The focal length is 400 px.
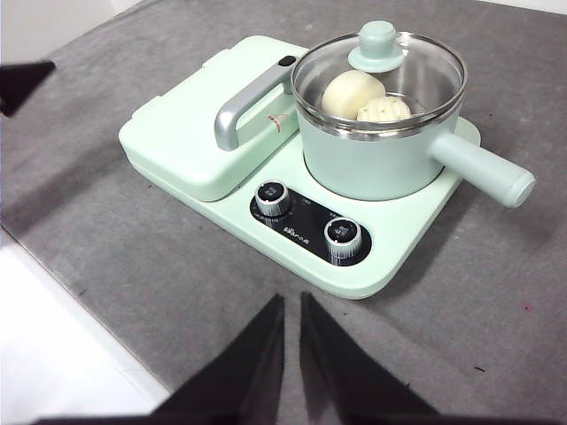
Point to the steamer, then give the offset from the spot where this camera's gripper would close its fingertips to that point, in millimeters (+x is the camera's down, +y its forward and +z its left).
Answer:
(376,150), offset (-81, 215, -72)

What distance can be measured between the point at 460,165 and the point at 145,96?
51.7 centimetres

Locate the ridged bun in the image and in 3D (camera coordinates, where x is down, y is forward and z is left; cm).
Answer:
[385, 110], at (-9.4, 37.0, -8.8)

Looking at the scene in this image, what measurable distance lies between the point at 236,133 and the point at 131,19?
0.604 meters

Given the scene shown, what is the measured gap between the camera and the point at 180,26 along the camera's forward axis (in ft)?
2.618

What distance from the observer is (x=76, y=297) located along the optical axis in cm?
43.2

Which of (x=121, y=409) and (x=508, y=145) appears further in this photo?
(x=508, y=145)

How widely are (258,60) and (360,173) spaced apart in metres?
0.245

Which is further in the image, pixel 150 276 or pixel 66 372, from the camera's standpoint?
pixel 150 276

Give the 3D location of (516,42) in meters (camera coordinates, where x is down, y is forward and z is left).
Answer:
(-0.259, 0.616, -0.348)

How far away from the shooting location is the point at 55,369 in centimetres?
38.3

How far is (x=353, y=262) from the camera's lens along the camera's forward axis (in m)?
0.352

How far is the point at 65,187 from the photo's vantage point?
54.4cm

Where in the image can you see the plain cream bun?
(352,91)

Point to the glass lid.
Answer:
(380,72)

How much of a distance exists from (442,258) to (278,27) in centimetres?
54.8

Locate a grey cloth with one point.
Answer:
[160,266]

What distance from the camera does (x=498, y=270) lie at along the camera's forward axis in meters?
0.390

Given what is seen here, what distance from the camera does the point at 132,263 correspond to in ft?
1.477

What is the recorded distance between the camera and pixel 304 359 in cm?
10.9

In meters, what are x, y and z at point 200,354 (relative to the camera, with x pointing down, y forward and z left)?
(0.134, 0.375, 0.084)
